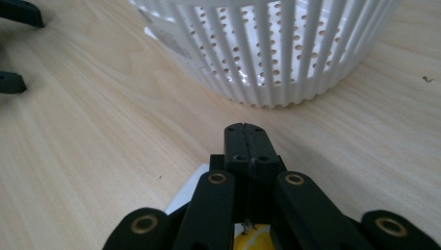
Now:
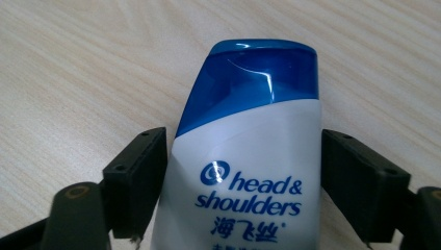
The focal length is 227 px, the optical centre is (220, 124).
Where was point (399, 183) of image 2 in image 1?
on the gripper
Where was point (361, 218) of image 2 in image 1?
on the gripper
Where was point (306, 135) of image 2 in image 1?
out of view
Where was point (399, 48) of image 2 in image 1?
out of view
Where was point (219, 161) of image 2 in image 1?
out of view
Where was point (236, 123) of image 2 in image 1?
out of view
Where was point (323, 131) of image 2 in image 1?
on the gripper
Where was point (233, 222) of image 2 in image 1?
out of view
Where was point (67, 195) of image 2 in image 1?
on the gripper
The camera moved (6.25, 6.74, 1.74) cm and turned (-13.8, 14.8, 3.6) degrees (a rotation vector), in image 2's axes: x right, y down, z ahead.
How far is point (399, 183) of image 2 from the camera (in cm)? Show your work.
Match in image 1: it moves with the camera, so can't triangulate
Estimated depth ≈ 6.0 cm
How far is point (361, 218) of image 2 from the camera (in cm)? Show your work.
Match in image 1: it moves with the camera, so can't triangulate
Estimated depth ≈ 6.8 cm
